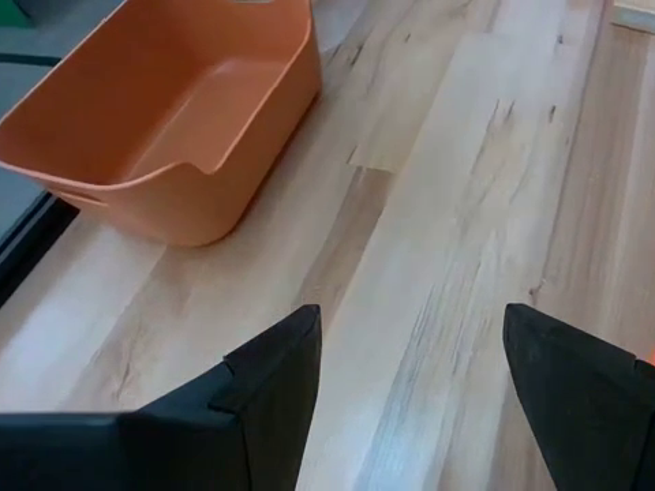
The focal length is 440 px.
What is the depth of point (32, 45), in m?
2.318
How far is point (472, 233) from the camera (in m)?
0.253
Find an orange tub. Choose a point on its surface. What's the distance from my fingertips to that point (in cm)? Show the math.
Where the fingertips would meet: pixel (412, 326), depth ≈ 11.0 cm
Orange tub: pixel (150, 128), depth ≈ 34.9 cm
Ahead = object depth − fingertip depth = 34.9 − 11.0 = 23.9 cm
Right of the fingertips ≈ -18.5 cm
Down from the fingertips ≈ -11.5 cm
Total distance = √(ahead² + right² + down²) = √(23.9² + (-18.5)² + (-11.5)²) = 32.3 cm
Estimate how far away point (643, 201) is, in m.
0.242
